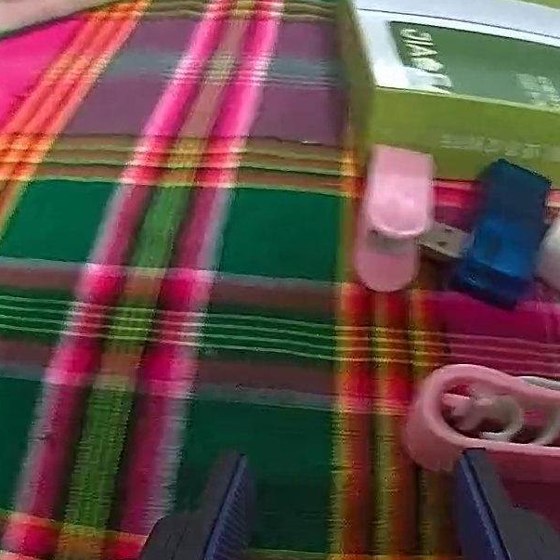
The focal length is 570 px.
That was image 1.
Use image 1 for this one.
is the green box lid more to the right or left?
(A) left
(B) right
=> B
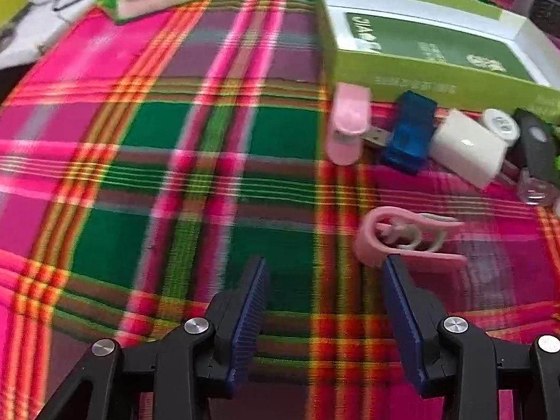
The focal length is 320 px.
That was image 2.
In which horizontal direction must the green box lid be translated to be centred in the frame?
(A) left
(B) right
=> A
